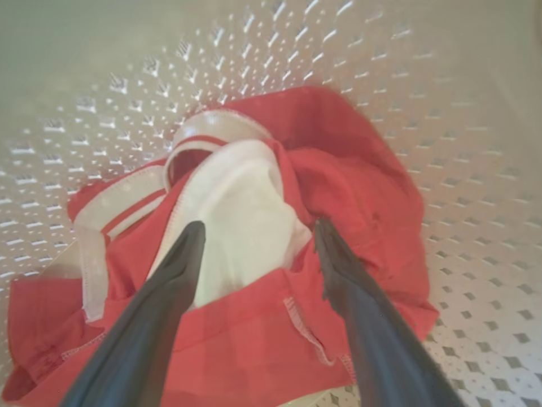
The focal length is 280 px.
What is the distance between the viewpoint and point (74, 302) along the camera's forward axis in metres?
0.167

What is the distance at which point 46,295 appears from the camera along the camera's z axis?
6.43 inches

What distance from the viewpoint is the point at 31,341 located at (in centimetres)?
16.2

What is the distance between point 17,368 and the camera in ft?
0.520

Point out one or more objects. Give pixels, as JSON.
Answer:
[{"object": "clothing", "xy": [383, 186]}, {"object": "perforated basket wall", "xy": [473, 169]}]
